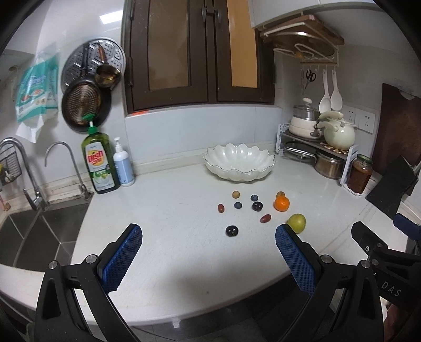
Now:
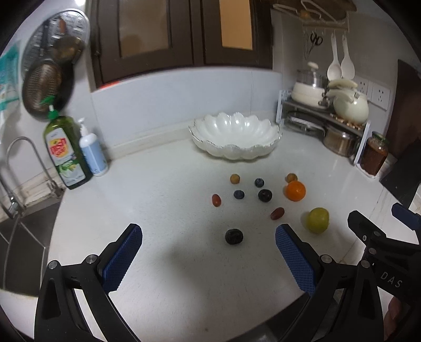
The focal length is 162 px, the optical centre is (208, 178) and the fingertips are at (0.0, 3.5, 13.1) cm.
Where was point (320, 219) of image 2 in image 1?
[297, 221]
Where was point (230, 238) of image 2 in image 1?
[229, 232]
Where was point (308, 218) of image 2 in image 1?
[289, 221]
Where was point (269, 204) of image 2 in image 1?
[260, 212]
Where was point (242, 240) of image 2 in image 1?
[237, 234]
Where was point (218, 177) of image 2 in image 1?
[223, 193]
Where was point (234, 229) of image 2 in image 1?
[232, 226]
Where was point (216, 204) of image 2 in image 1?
[220, 211]
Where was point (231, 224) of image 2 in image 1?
[230, 224]
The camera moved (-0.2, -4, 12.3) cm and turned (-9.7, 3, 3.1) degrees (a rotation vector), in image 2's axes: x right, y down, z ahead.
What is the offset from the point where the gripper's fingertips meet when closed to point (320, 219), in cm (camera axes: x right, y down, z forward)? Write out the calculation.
Same point in image 1: (297, 221)
Lens distortion: too large to triangulate
Estimated depth ≈ 22.7 cm
Right of the camera ≈ 19.5 cm
Down from the camera ≈ 7.1 cm
From the fingertips = (right, down, depth) − fingertips = (19.5, 7.1, 22.7) − (0.0, 3.5, 13.1) = (19.5, 3.6, 9.6) cm
Would the fingertips close on that exact spot? no
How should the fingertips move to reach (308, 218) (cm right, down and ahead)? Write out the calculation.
Same point in image 1: (289, 221)
Lens distortion: too large to triangulate
Estimated depth ≈ 24.7 cm
Right of the camera ≈ 18.1 cm
Down from the camera ≈ 7.2 cm
From the fingertips = (right, down, depth) − fingertips = (18.1, 7.2, 24.7) − (0.0, 3.5, 13.1) = (18.1, 3.7, 11.6) cm
Would the fingertips close on that exact spot? no
